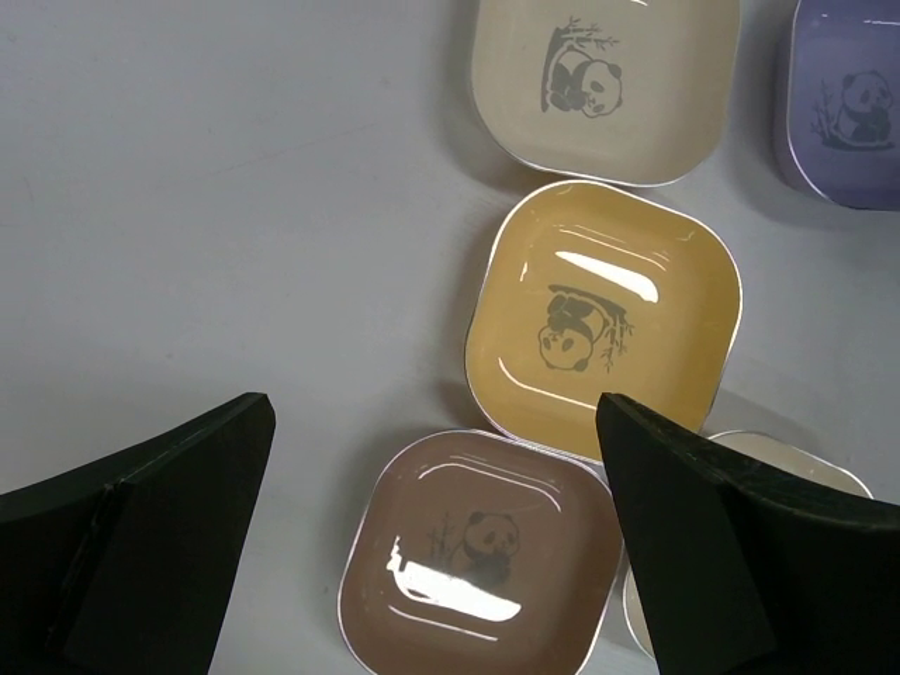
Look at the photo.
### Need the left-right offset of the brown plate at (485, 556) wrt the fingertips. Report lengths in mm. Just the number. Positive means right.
25

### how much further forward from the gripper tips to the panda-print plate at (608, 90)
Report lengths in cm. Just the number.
23.5

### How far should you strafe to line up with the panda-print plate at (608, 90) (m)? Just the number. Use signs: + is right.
0.097

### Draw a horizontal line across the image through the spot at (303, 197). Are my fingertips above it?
no

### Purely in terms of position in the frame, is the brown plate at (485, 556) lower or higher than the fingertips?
lower

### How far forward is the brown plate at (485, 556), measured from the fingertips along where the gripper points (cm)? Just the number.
2.6

